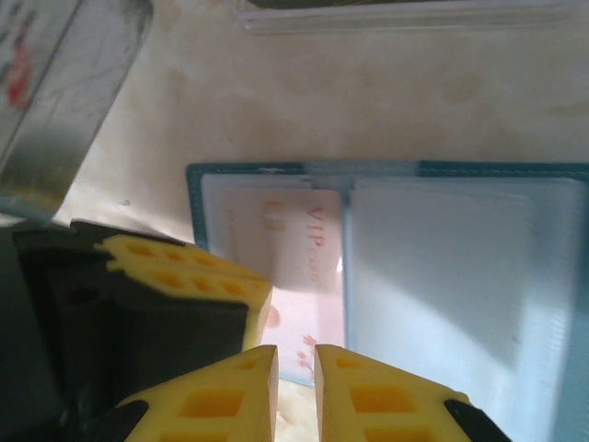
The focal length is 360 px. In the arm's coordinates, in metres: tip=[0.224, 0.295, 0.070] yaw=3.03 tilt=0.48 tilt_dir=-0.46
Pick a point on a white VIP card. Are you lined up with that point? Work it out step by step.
White VIP card: pixel (281, 232)
Where the gripper would land: (356, 281)
Offset right in the picture ~ -0.032 m
Offset up in the picture ~ 0.017 m
Picture right, in the arm's axes = (cos(yaw), sin(yaw)) = (cos(3.03), sin(3.03)) = (-0.994, 0.111)
Picture up, in the arm's axes = (-sin(yaw), cos(yaw)) = (-0.111, -0.994)
Move = offset right * picture right + offset up * picture up = -0.032 * (-0.994, 0.111) + 0.017 * (-0.111, -0.994) = (0.030, -0.020) m
Target = tip + move = (0.224, 0.295) + (0.030, -0.020) = (0.254, 0.275) m
Length of the move = sqrt(0.030**2 + (-0.020)**2) = 0.036 m
Lined up (within 0.02 m)? 0.036 >= 0.02, so no
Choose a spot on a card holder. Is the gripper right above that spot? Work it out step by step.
Card holder: pixel (525, 372)
Where the gripper would land: (356, 281)
Offset right in the picture ~ 0.060 m
Offset up in the picture ~ -0.027 m
Picture right, in the arm's axes = (cos(yaw), sin(yaw)) = (cos(3.03), sin(3.03)) = (-0.994, 0.111)
Picture up, in the arm's axes = (-sin(yaw), cos(yaw)) = (-0.111, -0.994)
Move = offset right * picture right + offset up * picture up = 0.060 * (-0.994, 0.111) + (-0.027) * (-0.111, -0.994) = (-0.057, 0.033) m
Target = tip + move = (0.224, 0.295) + (-0.057, 0.033) = (0.167, 0.328) m
Length of the move = sqrt((-0.057)**2 + 0.033**2) = 0.066 m
Lined up (within 0.02 m)? 0.066 >= 0.02, so no
